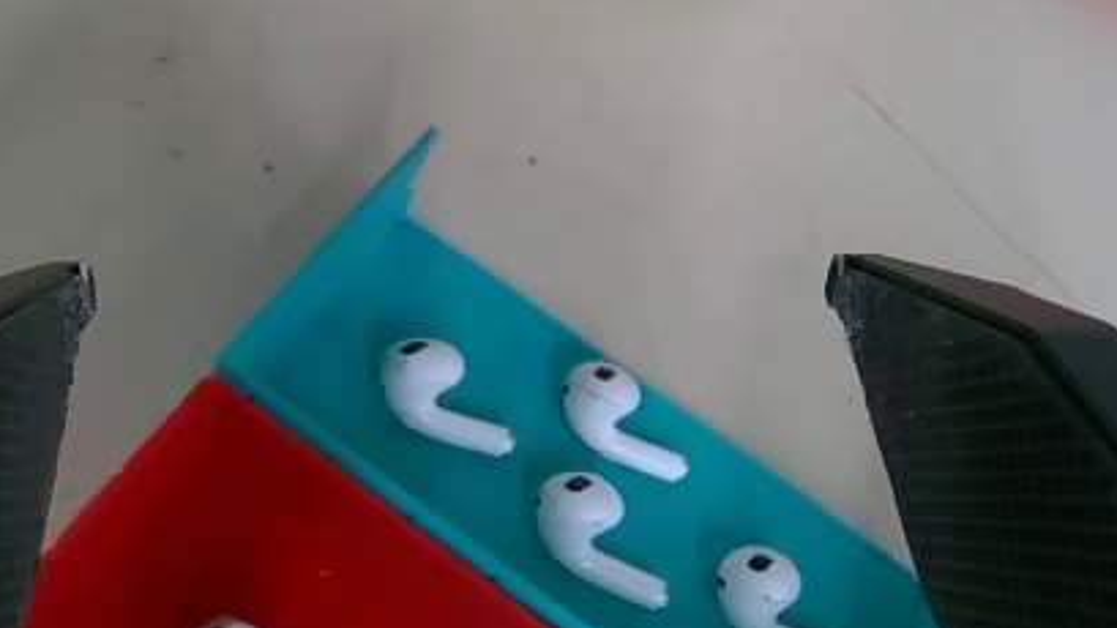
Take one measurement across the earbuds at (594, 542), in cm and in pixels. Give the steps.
Physical size ≈ 2.7 cm
Opposite edges: (560, 472), (623, 599)
Apparent size = √((623 − 560)² + (599 − 472)²) = 142 px
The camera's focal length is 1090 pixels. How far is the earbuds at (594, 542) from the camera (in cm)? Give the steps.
Distance from the camera = focal length × physical size / apparent size = 1090 × 2.7 / 142 = 20.7 cm
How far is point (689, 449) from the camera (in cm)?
23.8
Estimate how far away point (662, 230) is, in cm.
28.4
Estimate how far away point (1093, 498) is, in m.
0.066
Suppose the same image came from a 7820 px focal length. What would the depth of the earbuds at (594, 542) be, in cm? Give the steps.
Distance from the camera = focal length × physical size / apparent size = 7820 × 2.7 / 142 = 148.7 cm
